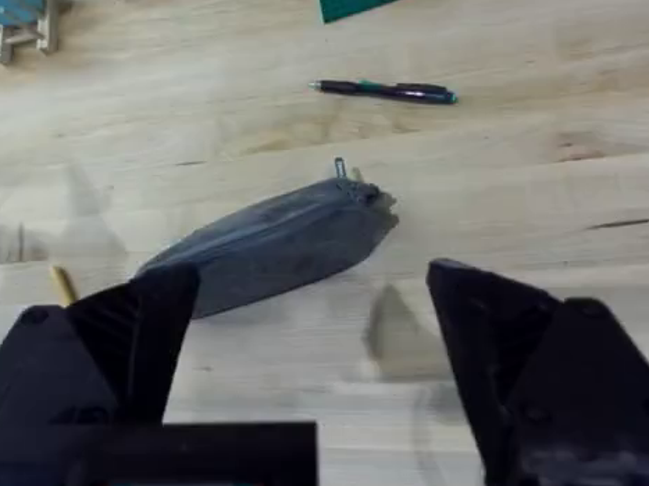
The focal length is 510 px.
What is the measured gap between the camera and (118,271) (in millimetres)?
530

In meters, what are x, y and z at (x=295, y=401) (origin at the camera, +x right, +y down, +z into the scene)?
(-0.027, 0.145, 0.463)

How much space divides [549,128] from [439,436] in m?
0.280

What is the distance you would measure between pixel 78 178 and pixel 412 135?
1.211ft

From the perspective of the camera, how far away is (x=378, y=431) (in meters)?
0.441

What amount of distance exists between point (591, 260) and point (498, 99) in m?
0.161

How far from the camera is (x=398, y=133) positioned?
0.479 meters

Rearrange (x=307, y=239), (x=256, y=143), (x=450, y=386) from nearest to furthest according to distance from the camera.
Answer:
(x=307, y=239)
(x=450, y=386)
(x=256, y=143)

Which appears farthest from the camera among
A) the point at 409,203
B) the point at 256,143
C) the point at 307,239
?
the point at 256,143

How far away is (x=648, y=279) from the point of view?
409 millimetres

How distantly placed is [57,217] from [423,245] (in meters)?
0.402

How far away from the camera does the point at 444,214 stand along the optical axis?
0.457 metres

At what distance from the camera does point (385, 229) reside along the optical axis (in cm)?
45.2

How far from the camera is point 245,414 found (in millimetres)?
473

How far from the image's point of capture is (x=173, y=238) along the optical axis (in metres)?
0.520

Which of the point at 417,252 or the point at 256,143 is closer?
the point at 417,252

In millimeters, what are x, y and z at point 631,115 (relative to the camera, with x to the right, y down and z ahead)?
(257, -107, 432)

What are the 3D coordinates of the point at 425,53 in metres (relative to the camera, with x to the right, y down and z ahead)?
(0.096, -0.181, 0.485)

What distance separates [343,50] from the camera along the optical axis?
0.507 metres

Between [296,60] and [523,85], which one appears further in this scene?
[296,60]

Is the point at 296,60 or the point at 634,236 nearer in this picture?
the point at 634,236

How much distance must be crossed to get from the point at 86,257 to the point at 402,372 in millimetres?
353

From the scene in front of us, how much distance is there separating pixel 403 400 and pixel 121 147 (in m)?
0.395
